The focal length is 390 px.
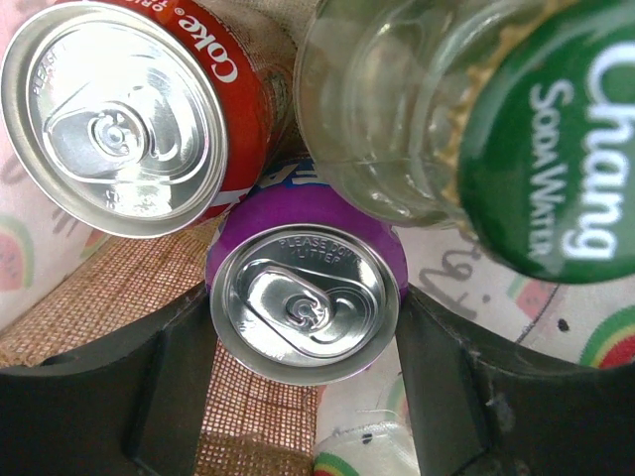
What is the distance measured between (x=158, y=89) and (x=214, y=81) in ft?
0.04

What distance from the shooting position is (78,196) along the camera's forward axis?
0.329 feet

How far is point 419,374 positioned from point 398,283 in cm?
2.7

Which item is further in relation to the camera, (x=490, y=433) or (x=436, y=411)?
(x=436, y=411)

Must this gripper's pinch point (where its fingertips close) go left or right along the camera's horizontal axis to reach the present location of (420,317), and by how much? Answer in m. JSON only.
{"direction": "right", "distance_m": 0.033}

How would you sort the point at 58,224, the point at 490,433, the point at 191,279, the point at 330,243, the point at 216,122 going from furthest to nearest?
the point at 191,279 → the point at 58,224 → the point at 330,243 → the point at 216,122 → the point at 490,433

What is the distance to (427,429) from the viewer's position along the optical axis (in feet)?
0.34

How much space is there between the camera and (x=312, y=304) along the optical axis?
0.12 meters

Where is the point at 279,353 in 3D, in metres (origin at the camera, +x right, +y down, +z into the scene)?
(-0.010, 0.035, 0.124)

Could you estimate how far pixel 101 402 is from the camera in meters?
0.07

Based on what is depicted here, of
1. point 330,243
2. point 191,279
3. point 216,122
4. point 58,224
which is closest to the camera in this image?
point 216,122

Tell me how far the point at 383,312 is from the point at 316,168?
0.05m

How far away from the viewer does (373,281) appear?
11.5cm

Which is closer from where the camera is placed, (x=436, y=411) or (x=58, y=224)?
(x=436, y=411)

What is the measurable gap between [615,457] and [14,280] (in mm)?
154

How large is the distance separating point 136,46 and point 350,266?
2.97 inches

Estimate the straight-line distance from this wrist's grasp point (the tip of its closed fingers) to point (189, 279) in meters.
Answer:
0.06

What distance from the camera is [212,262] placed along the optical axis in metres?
0.12

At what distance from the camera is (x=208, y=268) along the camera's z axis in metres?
0.12

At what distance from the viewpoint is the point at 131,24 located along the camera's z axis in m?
0.08

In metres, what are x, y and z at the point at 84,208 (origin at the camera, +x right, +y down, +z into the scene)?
(-0.060, -0.009, 0.101)

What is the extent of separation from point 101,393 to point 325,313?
0.07 metres

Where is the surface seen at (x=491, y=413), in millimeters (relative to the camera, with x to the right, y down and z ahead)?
(31, 29, 66)

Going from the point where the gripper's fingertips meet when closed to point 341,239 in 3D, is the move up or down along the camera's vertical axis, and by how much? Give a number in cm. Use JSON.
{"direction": "up", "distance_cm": 1.9}

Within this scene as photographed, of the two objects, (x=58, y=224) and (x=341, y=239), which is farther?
(x=58, y=224)

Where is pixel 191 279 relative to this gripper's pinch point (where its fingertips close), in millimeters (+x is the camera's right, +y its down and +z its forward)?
(-51, -2, 22)

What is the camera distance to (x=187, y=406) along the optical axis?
108mm
